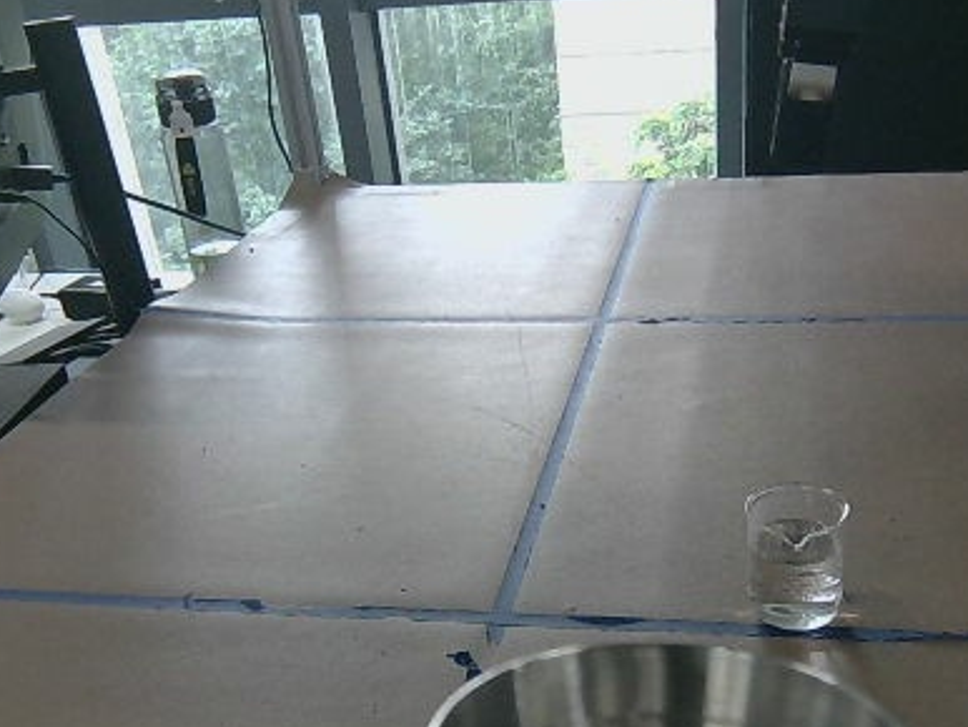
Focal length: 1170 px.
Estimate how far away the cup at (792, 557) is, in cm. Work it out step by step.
Real size ≈ 4.5 cm
Edge pixels: (748, 557), (841, 557)
Size in the image = 841 - 748 = 93 px
Distance = focal length × real size / size in the image = 1170 × 4.5 / 93 = 56.6 cm
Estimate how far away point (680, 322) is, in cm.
92.7
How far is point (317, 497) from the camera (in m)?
0.725
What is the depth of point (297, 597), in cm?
63.2
